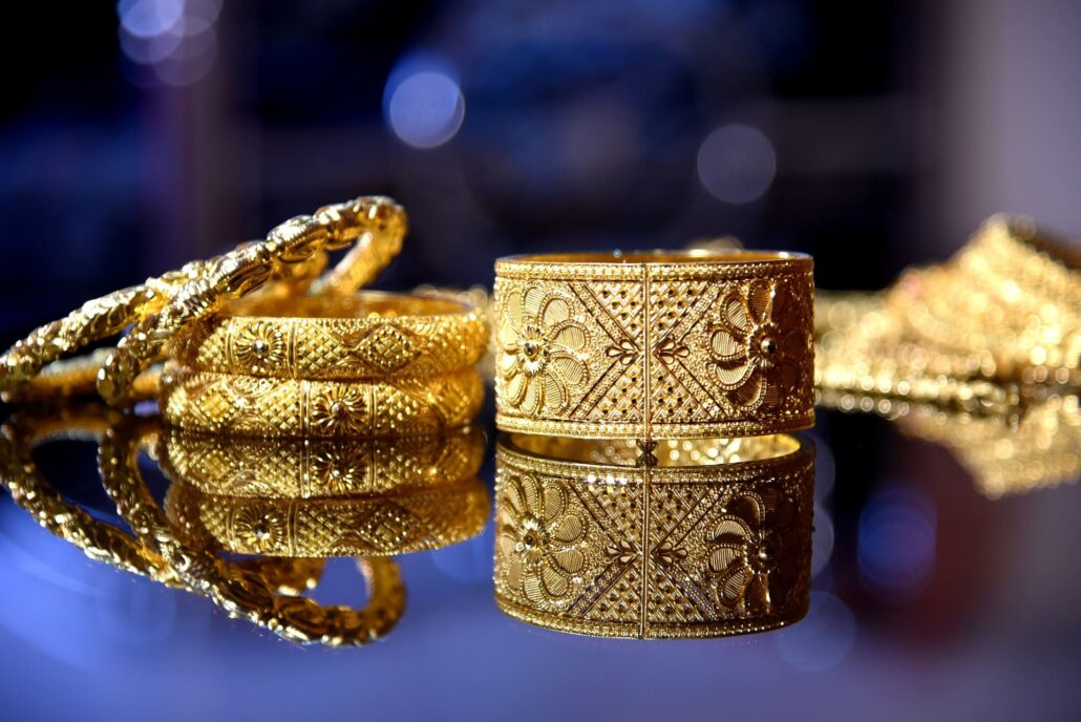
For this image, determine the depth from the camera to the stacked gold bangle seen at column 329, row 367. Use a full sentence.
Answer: The distance between the lens and the stacked gold bangle seen at column 329, row 367 is 42.5cm.
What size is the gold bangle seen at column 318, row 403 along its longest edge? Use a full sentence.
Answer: At full length, the gold bangle seen at column 318, row 403 measures close to 6.6cm.
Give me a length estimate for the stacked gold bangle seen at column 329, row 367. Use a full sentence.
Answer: The estimate for the length of the stacked gold bangle seen at column 329, row 367 is 6.5cm.
